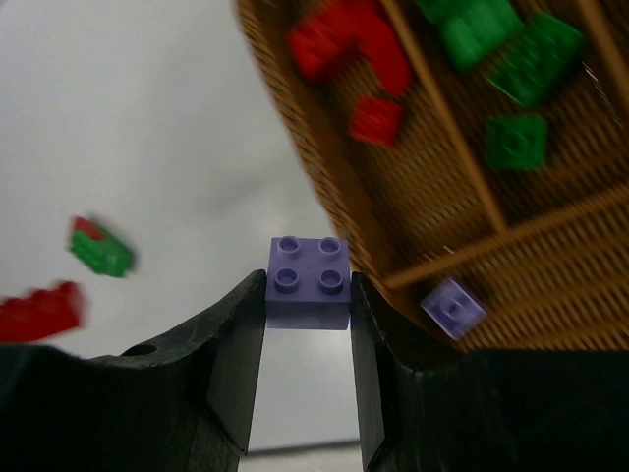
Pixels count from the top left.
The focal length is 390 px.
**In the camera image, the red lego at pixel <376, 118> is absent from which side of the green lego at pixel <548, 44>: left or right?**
right

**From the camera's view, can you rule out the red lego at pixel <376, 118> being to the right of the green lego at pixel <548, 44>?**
yes

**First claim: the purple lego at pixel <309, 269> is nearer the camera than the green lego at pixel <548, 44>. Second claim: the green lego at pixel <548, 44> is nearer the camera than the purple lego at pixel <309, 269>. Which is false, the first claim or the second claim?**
the second claim

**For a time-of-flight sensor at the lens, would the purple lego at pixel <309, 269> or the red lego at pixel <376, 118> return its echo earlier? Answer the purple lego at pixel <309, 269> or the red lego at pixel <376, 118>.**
the purple lego

